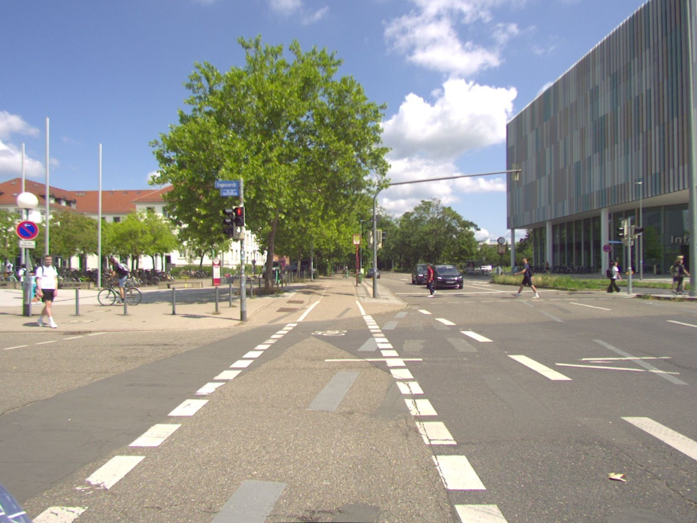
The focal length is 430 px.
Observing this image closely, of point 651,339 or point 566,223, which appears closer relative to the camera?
point 651,339

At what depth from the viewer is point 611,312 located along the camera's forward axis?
12.2 m

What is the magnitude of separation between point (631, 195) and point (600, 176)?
6.19m

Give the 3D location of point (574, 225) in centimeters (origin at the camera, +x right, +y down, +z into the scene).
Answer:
(3507, -553, 6965)

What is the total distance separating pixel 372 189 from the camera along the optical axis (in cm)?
2240

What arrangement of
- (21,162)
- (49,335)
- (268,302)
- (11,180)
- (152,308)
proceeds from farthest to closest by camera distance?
(11,180), (21,162), (268,302), (152,308), (49,335)

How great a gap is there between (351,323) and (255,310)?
13.2 ft

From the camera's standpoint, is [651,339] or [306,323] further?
[306,323]

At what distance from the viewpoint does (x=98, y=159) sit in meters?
29.5

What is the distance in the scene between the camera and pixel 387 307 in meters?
15.8

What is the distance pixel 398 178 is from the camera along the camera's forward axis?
21063 millimetres

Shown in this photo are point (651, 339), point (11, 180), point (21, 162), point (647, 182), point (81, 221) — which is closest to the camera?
point (651, 339)

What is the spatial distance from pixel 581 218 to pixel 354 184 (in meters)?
56.2

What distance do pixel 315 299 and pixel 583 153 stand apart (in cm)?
5362

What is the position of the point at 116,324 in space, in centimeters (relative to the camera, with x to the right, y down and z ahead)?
(-609, 161, 1111)

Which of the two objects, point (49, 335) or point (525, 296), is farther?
point (525, 296)

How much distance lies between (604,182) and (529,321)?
51.6 metres

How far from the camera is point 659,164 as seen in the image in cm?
4498

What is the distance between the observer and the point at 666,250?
5263cm

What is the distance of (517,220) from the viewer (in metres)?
79.7

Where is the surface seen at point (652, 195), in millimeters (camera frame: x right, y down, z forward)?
(31966, -6756, 47597)

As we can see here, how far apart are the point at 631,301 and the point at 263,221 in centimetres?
1340

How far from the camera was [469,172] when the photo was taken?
69.3 feet
